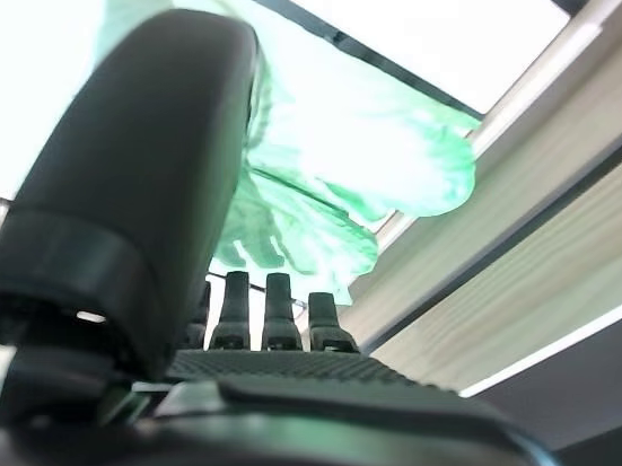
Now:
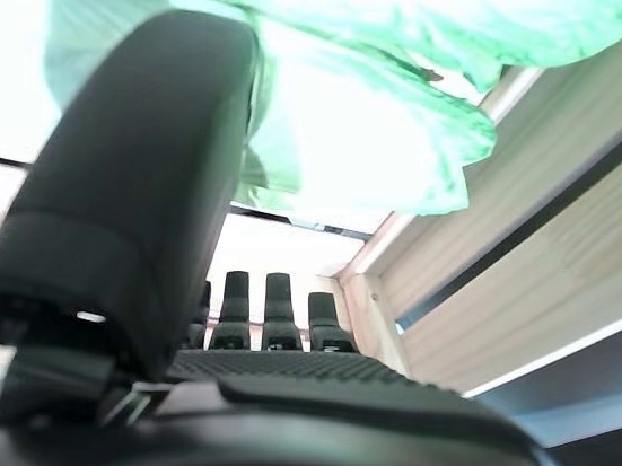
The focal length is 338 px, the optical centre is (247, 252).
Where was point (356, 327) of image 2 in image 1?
hidden
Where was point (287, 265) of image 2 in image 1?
hidden
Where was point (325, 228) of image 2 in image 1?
hidden
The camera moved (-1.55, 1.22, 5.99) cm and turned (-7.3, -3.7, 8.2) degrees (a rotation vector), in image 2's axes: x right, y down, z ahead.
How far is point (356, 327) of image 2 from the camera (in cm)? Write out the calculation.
Same point in image 1: hidden, so can't triangulate
Depth ≈ 29.4 cm
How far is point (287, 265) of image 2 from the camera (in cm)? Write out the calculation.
Same point in image 1: hidden, so can't triangulate
Depth ≈ 32.0 cm
